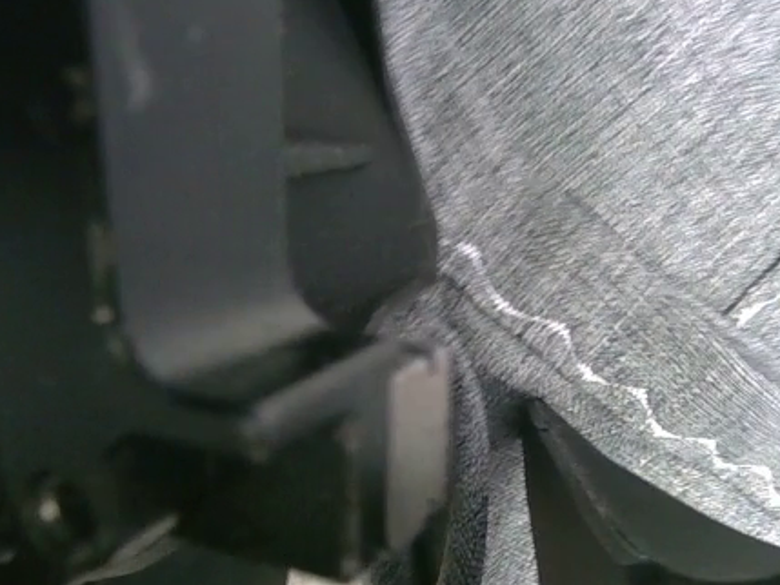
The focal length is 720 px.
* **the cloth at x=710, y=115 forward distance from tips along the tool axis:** 5.0 cm
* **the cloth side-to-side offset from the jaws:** Right: 6.3 cm
